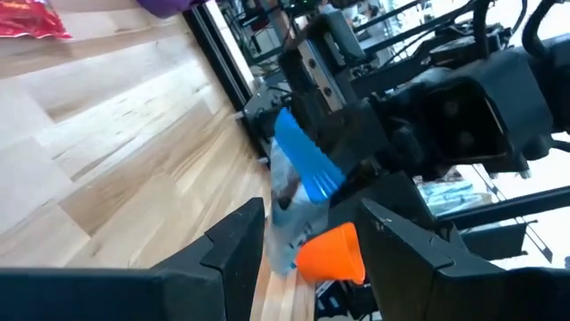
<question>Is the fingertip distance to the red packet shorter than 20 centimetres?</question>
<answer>no</answer>
